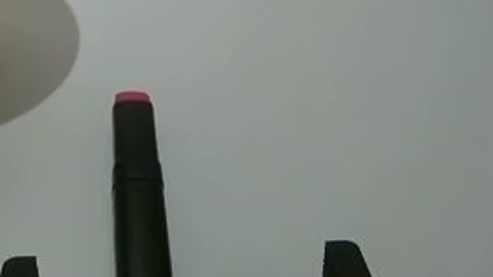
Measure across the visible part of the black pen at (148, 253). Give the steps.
Physical span ≈ 1.4 cm
Edge pixels: (116, 255), (169, 252)
Span in pixels = √((169 − 116)² + (255 − 252)²) = 53 px
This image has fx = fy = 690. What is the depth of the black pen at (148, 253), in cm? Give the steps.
Distance = focal length × physical span ÷ span in pixels = 690 × 1.4 ÷ 53 = 18.2 cm
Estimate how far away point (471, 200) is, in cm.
23.2
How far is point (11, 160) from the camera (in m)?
0.227
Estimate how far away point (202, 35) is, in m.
0.276
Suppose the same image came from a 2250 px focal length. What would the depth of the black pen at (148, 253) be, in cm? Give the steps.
Distance = focal length × physical span ÷ span in pixels = 2250 × 1.4 ÷ 53 = 59.4 cm
